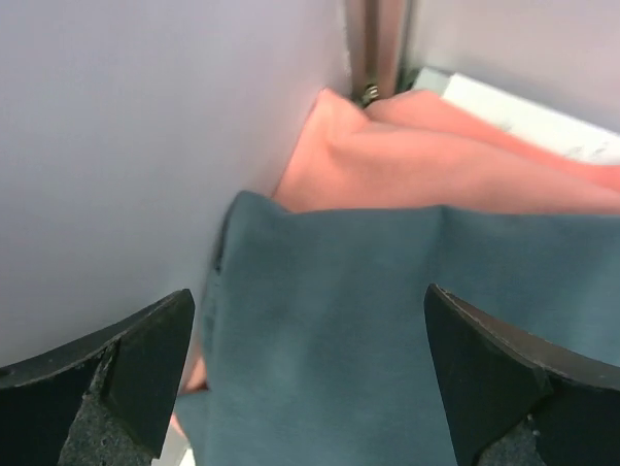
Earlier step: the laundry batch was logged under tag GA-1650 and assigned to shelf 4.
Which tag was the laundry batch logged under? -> The laundry batch was logged under tag GA-1650.
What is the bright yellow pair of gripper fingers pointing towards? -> The gripper fingers are black, not bright yellow, and they point towards the fabric in front of them.
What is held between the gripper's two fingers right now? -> Nothing; the fingers are apart
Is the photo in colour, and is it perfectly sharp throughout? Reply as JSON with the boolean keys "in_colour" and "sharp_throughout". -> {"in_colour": true, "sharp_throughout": false}
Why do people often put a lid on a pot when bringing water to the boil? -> A lid traps heat and steam, so the water boils sooner.
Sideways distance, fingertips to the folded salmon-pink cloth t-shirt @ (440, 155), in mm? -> right: 69
